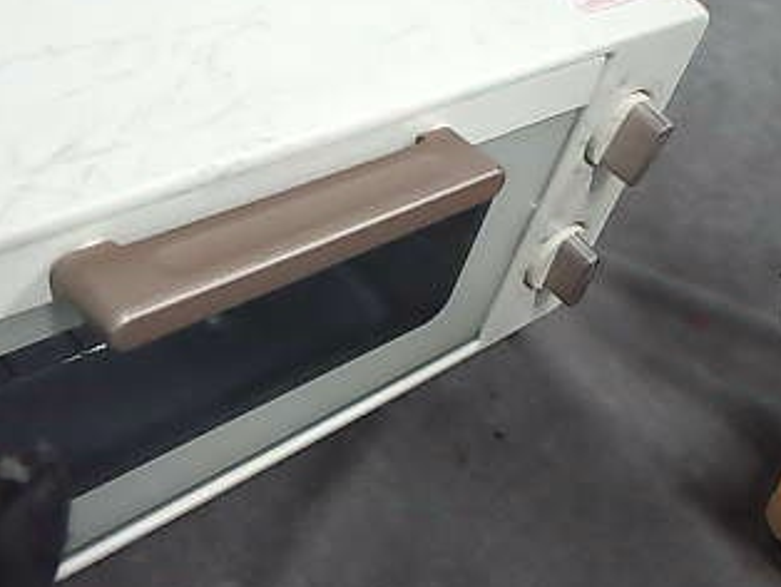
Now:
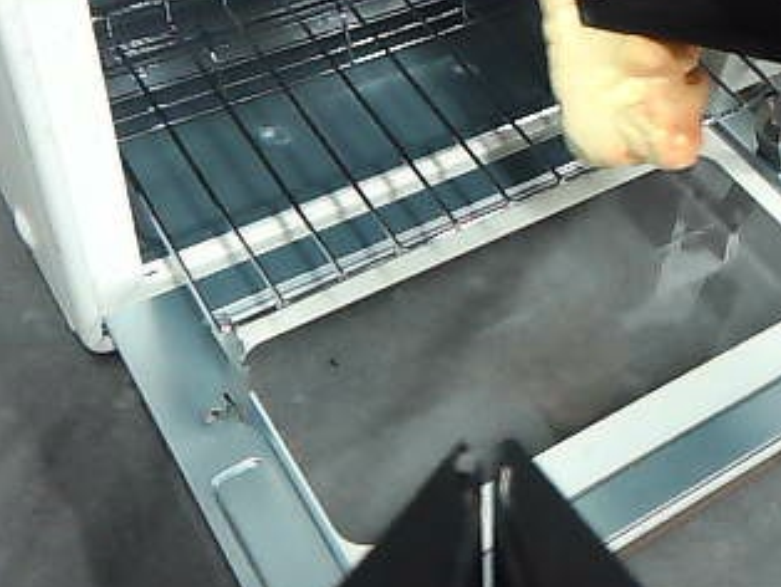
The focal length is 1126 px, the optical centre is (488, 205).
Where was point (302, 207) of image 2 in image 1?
hidden
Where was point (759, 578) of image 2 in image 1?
out of view
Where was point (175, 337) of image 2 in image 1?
out of view
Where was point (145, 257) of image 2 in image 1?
out of view
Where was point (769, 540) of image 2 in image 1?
out of view
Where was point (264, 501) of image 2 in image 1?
out of view
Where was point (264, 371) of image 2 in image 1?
out of view
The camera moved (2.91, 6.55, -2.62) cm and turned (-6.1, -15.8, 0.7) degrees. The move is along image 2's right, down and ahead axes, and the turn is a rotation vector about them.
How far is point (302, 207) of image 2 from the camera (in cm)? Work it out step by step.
Match in image 1: hidden, so can't triangulate
Depth ≈ 43.8 cm
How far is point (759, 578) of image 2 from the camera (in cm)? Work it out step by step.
Match in image 1: out of view, so can't triangulate
Depth ≈ 40.4 cm
